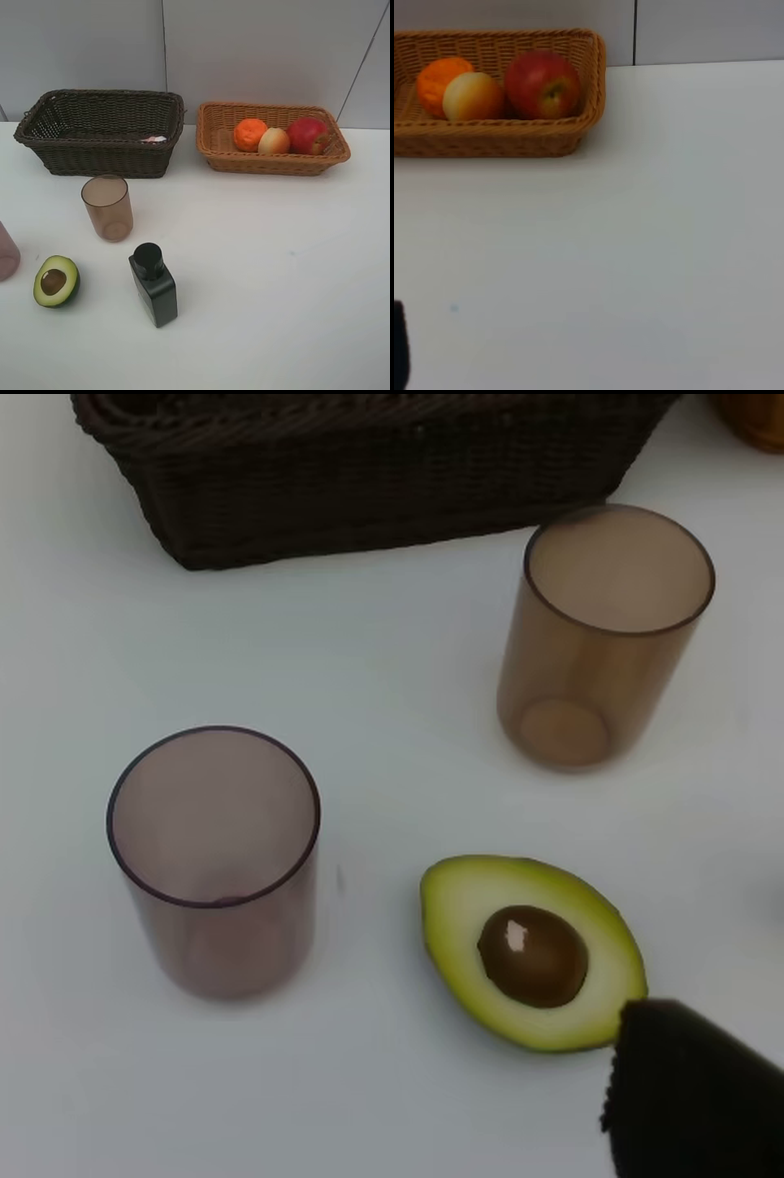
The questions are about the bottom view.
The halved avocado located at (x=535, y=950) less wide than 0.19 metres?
yep
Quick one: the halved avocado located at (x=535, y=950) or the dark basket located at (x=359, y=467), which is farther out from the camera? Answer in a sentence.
It would be the dark basket.
